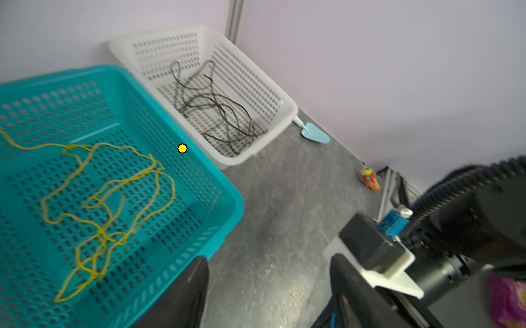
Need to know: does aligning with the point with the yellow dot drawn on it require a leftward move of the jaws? yes
